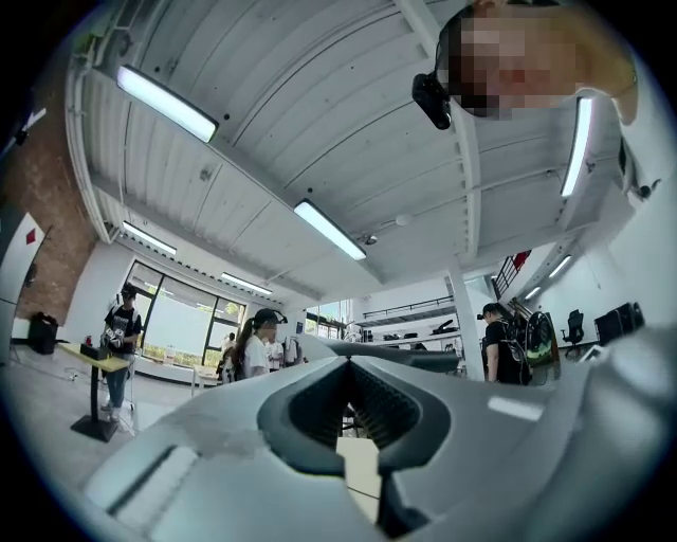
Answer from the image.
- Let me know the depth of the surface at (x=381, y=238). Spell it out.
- Two hundred six centimetres
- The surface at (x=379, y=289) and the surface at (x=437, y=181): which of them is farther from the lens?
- The surface at (x=379, y=289)
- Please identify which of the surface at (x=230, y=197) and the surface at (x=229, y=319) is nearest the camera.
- The surface at (x=230, y=197)
